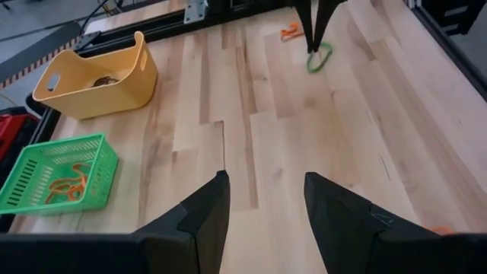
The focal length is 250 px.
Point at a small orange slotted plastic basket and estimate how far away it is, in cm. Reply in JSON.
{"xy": [84, 101], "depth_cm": 43.0}
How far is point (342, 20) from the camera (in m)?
0.476
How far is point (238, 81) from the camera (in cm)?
45.0
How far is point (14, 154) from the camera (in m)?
1.342
